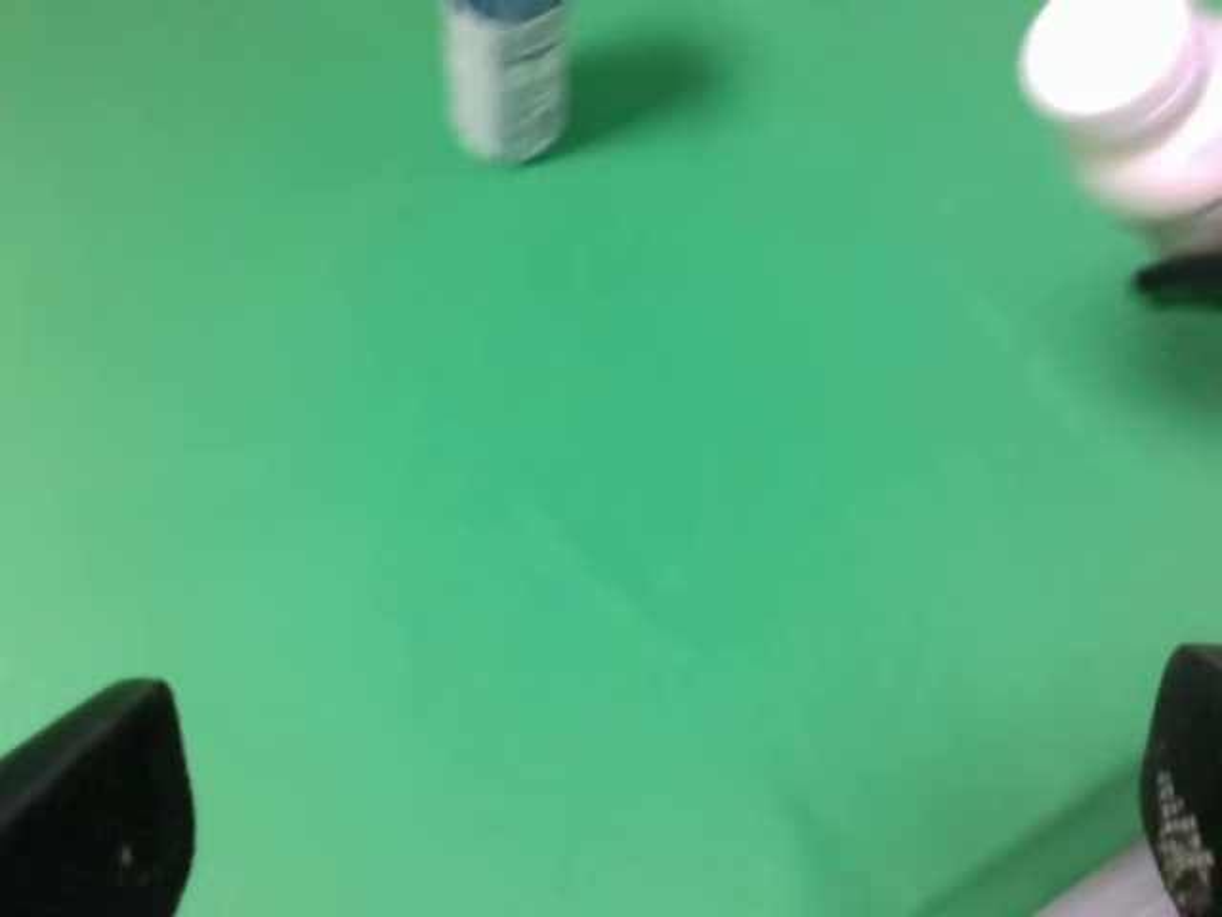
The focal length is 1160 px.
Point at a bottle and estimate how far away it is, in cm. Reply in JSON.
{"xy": [506, 46], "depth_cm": 48.6}
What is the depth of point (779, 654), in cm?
49.3
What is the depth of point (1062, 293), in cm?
56.0
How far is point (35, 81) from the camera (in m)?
0.53
